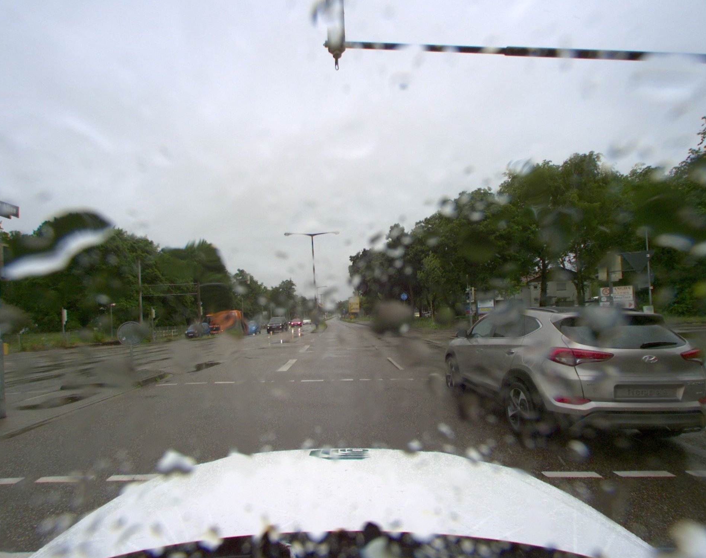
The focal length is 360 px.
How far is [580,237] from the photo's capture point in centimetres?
3894

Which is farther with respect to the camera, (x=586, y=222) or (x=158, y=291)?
(x=158, y=291)

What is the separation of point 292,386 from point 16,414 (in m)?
4.77

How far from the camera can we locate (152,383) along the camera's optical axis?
8.37m

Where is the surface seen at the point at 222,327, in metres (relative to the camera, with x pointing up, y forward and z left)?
(-6.34, 46.31, 17.29)

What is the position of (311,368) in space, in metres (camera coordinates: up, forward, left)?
(-2.53, 10.05, 1.20)

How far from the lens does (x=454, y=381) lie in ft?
22.6

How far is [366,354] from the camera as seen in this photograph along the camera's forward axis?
13175 mm

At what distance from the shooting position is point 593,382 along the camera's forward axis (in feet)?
12.0

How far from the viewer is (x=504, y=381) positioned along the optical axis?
4925mm

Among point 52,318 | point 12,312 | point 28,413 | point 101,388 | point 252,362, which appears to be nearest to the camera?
point 28,413

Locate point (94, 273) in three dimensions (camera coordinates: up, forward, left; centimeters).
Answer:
(67, 4634, 3442)

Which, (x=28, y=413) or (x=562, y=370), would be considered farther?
(x=28, y=413)

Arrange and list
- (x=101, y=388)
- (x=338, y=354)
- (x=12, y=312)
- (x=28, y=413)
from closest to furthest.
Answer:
(x=28, y=413)
(x=101, y=388)
(x=338, y=354)
(x=12, y=312)

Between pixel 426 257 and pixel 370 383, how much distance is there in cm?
3608

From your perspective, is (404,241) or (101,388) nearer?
(101,388)

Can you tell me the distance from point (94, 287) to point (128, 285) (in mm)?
4260

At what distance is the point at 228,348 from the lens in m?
18.2

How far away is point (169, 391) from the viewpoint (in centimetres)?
728

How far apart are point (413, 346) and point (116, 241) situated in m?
51.2

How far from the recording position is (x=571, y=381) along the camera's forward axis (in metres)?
3.72

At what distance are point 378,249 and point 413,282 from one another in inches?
369

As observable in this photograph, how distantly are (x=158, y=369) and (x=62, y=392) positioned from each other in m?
3.79
